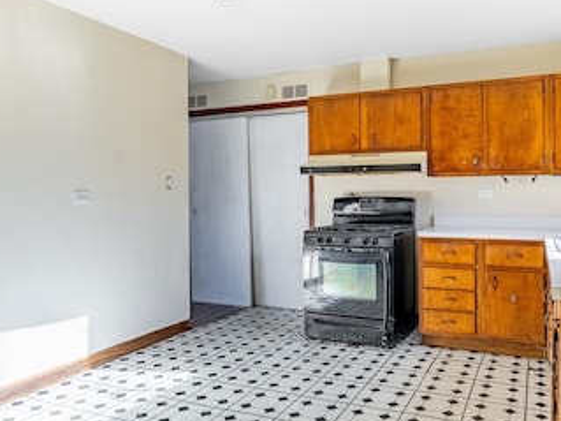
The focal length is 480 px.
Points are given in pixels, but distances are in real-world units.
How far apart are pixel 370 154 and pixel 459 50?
1191 mm

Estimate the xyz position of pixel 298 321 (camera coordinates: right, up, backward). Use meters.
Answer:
(0.20, -1.05, -4.58)

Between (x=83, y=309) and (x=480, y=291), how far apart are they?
2876mm

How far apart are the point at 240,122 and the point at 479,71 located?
2.49 meters

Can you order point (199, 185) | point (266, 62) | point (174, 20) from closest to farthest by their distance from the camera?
point (174, 20) → point (266, 62) → point (199, 185)

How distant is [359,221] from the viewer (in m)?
4.38

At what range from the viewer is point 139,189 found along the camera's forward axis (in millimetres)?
4016

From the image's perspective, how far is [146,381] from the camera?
10.9ft

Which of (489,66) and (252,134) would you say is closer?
(489,66)

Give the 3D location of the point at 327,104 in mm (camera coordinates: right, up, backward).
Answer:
(451, 959, -4272)

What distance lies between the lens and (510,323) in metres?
3.32

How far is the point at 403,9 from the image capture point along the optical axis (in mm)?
3116

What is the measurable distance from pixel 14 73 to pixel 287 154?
8.21ft

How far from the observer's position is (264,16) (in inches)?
132

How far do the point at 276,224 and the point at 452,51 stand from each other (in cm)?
243

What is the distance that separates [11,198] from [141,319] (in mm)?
1399

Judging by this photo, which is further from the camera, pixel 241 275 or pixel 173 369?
pixel 241 275

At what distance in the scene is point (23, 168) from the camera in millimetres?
3225

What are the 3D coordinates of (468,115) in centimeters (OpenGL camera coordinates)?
(152, 77, -366)

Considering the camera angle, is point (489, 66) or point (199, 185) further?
point (199, 185)

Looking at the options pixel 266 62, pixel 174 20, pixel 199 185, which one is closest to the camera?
pixel 174 20

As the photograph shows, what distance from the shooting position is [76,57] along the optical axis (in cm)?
351

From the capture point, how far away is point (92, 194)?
12.0 ft
